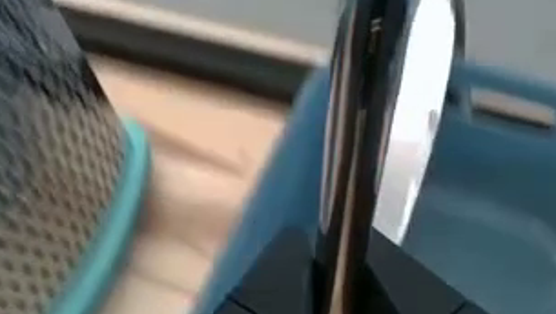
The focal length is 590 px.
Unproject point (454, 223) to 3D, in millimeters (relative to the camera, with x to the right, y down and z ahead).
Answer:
(83, 31, 279)

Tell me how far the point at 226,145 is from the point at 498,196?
0.445 feet

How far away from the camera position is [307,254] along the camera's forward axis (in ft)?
0.295

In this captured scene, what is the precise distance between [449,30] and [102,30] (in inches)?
7.75

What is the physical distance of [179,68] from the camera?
33.2cm

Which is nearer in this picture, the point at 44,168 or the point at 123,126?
the point at 44,168

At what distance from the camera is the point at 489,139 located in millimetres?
257

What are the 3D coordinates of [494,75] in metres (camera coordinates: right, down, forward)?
(0.086, -0.032, 0.236)

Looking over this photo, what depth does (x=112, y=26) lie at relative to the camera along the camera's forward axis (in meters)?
0.340

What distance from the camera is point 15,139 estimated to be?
0.199 meters

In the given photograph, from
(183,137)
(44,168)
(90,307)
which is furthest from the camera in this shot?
(183,137)

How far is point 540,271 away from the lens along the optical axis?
0.265 meters

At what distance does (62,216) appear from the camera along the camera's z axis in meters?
0.227

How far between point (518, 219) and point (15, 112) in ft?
0.721

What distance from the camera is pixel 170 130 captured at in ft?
1.035

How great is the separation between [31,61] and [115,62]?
0.143m

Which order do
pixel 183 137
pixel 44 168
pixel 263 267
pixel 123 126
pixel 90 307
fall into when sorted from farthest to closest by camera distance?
pixel 183 137 → pixel 123 126 → pixel 90 307 → pixel 44 168 → pixel 263 267

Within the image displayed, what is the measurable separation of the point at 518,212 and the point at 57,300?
20.5 cm

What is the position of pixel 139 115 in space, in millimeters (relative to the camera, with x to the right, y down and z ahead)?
(-75, -22, 321)

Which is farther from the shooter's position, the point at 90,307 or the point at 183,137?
the point at 183,137

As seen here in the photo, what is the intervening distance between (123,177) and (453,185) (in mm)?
153

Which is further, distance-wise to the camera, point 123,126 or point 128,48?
point 128,48

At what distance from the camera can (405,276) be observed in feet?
0.267
